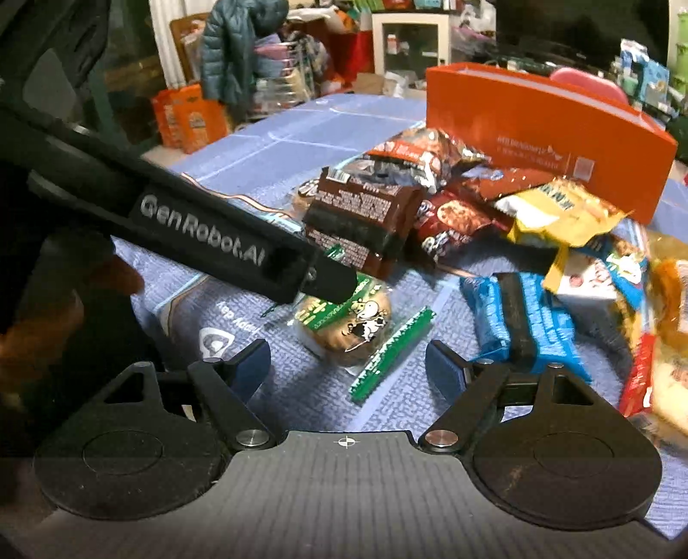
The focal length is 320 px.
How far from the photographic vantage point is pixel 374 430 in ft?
0.446

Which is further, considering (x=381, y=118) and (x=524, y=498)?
(x=381, y=118)

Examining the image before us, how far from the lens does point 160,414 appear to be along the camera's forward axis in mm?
56

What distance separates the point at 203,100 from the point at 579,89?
5.246 ft

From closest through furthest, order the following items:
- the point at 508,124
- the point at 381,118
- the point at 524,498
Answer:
the point at 524,498 → the point at 508,124 → the point at 381,118

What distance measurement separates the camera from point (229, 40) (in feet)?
3.580

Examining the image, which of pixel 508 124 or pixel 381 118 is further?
pixel 381 118

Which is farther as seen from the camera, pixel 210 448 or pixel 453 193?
pixel 453 193

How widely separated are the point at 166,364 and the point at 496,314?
194 millimetres

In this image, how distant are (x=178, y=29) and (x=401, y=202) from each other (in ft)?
7.185

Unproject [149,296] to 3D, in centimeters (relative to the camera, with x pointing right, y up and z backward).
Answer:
(-15.5, -2.1, -21.1)

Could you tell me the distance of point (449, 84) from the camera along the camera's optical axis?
289mm

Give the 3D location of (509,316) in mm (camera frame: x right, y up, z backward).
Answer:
(81, -24, -149)

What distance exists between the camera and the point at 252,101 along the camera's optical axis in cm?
136.5

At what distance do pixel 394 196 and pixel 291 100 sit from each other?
143.9 cm

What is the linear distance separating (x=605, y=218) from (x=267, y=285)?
21.8 centimetres

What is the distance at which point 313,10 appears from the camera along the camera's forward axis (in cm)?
126.3

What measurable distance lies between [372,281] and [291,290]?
0.097m

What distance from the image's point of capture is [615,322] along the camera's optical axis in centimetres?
13.4

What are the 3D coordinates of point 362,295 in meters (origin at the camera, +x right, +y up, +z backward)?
(0.006, -0.014, -0.174)

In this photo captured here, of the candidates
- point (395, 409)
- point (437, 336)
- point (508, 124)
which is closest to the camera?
point (395, 409)

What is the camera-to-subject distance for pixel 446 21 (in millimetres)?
1248

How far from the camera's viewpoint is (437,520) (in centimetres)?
3.7
